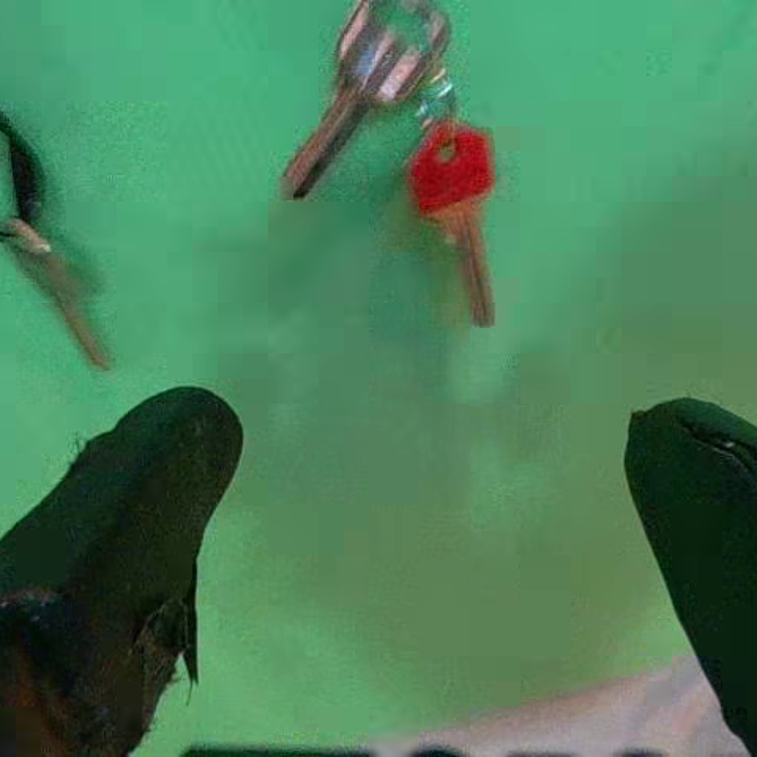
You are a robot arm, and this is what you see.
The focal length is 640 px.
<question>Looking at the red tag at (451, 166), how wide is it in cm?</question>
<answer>1.8 cm</answer>
